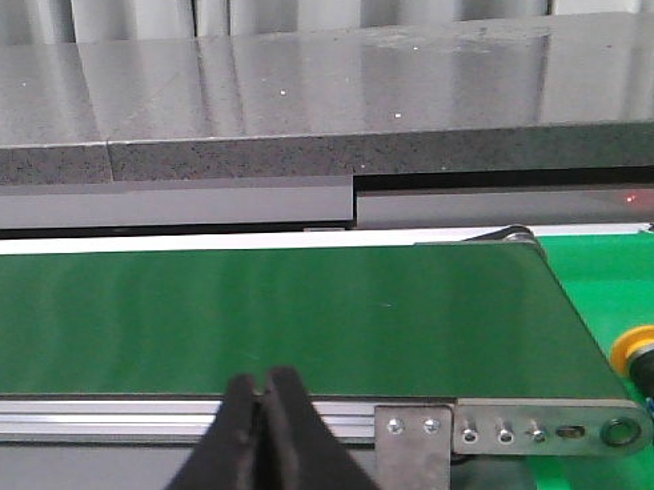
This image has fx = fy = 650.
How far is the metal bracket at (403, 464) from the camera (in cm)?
28.9
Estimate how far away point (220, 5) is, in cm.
111.1
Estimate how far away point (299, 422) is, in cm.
9.2
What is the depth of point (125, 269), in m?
0.424
